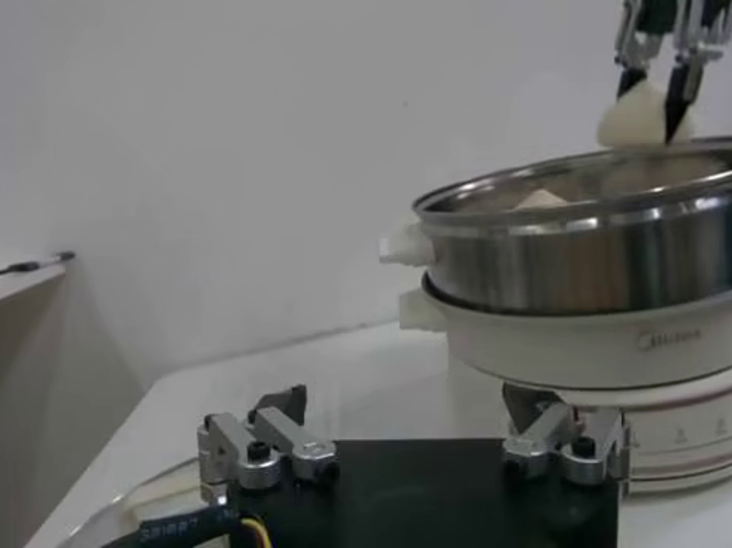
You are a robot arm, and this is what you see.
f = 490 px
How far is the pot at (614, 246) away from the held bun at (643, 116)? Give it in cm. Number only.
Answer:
22.2
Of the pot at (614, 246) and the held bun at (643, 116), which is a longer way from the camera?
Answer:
held bun
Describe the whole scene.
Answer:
A cooking appliance with a shiny metal upper section and a white base stands on a white surface against a plain pale wall. At the top right, a gripper holds a pale piece of food over the open top. Metal and black gripper parts fill the bottom of the view, and a dark cable runs in at the lower left.
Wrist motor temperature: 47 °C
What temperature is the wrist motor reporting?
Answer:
The wrist motor is reporting 47 °C.
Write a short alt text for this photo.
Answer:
A robot gripper holds a pale piece of food above an open metal and white cooker.
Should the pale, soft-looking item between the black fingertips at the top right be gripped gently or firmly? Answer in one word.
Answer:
Gently
